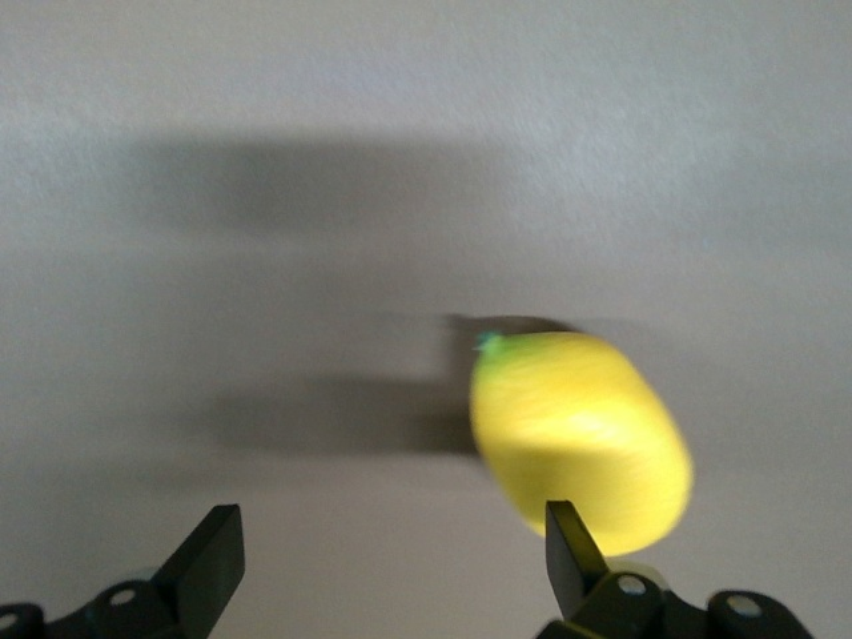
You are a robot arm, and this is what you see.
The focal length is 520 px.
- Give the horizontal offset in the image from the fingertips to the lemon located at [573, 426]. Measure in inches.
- 2.0 in to the right
